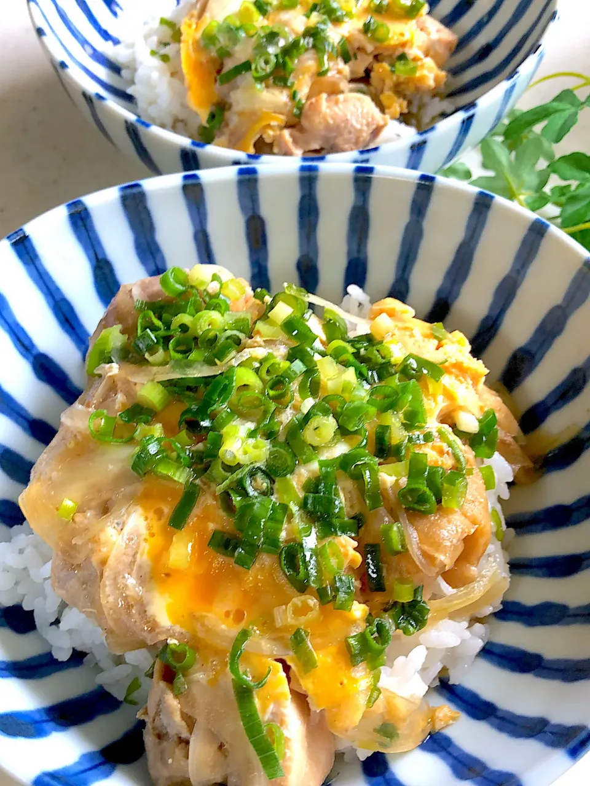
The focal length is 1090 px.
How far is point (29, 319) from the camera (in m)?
0.32
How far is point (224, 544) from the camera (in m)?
0.26
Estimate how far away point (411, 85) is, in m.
0.42
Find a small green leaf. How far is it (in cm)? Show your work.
Position in the image: (534, 118)
Edge pixels: (504, 134), (565, 102)
Apparent size = sqrt((565 - 504)^2 + (134 - 102)^2) = 69 px
Physical size ≈ 2.6 cm
Depth = focal length * physical size / apparent size = 1090 * 2.6 / 69 = 41.1 cm
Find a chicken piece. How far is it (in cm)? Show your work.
Position in the image: (437, 535)
Edge pixels: (383, 560), (488, 513)
Apparent size = sqrt((488 - 383)^2 + (560 - 513)^2) = 115 px
Physical size ≈ 2.8 cm
Depth = focal length * physical size / apparent size = 1090 * 2.8 / 115 = 26.5 cm
